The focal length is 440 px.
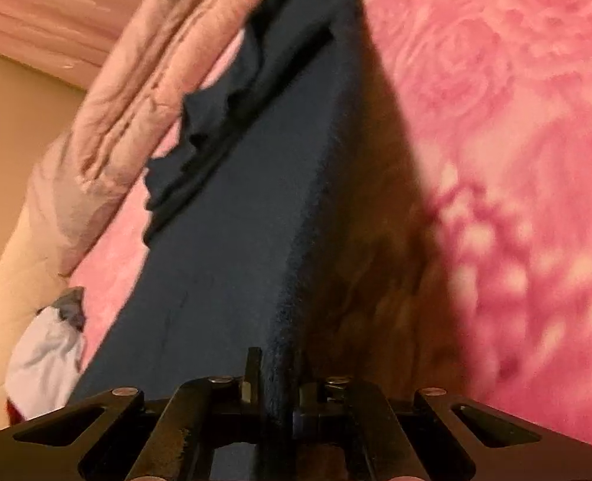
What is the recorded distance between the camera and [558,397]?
0.139 m

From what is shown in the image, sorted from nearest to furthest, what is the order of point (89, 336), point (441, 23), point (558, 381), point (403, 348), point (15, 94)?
1. point (558, 381)
2. point (403, 348)
3. point (441, 23)
4. point (89, 336)
5. point (15, 94)

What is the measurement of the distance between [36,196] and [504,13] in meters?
1.424

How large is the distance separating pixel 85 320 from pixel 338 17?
0.897 meters

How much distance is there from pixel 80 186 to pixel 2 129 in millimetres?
1084

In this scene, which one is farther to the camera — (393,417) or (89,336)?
(89,336)

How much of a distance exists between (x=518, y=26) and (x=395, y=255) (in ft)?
0.515

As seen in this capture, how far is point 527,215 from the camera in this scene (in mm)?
180

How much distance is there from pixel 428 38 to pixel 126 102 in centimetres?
74.6

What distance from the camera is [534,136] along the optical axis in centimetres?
18.8

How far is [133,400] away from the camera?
8.4 centimetres

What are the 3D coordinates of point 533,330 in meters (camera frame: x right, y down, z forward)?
(0.097, 0.036, 0.159)

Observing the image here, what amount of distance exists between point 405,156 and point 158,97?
69.2 centimetres

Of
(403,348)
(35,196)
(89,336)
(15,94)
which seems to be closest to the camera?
(403,348)

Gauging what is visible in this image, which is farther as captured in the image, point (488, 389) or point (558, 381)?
point (488, 389)

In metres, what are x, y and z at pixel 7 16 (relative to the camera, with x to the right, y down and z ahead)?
(-1.382, -1.111, 1.607)

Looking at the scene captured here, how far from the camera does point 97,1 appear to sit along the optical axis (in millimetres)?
1668

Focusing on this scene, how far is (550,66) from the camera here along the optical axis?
0.621 feet

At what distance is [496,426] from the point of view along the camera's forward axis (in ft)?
0.243

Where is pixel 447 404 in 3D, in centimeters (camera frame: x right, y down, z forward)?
(3.1, 3.3, 8.2)

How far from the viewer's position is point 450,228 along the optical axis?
215mm

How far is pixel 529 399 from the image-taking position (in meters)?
0.148
